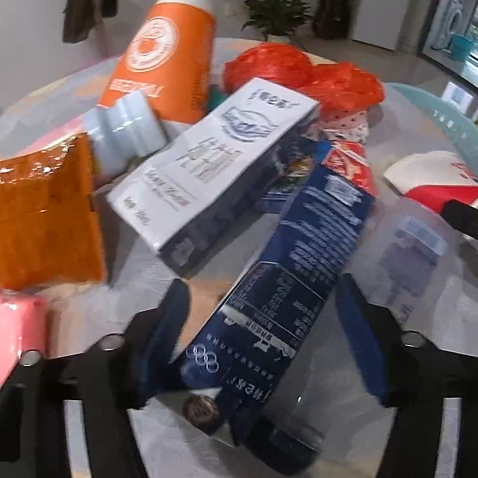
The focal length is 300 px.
Which side of the orange cup needs a block so the orange wrapper can't slide sideways into it, left or right, from the camera's view?
left

To push the orange cup closer to the orange wrapper, which way in the camera image should the gripper shove it, left or right?
left

If a cord tied at the lens exactly reached the orange wrapper, would it be too short for the orange cup?
yes

A time-of-flight sensor at the camera times light round trips. Which gives the shorter round trip: the orange wrapper or the orange cup?
the orange wrapper

